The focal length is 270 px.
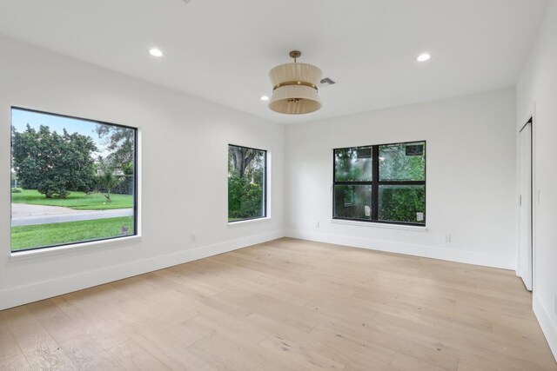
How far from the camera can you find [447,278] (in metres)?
3.53

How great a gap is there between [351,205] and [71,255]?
4.49m

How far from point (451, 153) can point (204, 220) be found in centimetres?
411

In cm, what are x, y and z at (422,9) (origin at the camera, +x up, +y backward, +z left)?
(141, -220, -115)

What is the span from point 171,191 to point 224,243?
1.39 metres

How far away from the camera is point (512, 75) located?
3.45 meters

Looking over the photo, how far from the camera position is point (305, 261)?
4270 mm

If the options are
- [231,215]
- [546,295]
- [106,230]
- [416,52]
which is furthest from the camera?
[231,215]

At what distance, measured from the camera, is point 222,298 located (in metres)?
2.91

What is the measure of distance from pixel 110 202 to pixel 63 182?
1.83ft

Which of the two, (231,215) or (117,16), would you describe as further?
(231,215)

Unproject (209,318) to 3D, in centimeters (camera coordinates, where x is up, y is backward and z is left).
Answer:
(-120, -247, 62)

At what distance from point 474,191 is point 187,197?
14.4 feet

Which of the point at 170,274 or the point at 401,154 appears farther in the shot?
the point at 401,154

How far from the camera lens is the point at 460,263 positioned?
4.18 meters

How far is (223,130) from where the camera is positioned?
191 inches

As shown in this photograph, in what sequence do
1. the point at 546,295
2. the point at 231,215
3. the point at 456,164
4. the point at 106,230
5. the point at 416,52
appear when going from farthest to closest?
1. the point at 231,215
2. the point at 456,164
3. the point at 106,230
4. the point at 416,52
5. the point at 546,295

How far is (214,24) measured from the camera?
95.3 inches

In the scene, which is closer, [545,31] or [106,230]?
[545,31]

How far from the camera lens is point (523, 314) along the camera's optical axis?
2.56 metres

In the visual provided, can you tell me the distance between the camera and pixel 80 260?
3125 millimetres

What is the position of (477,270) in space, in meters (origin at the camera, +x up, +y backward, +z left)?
(-1.20, -3.84, -2.79)

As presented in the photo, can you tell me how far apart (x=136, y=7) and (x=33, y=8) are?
83 centimetres
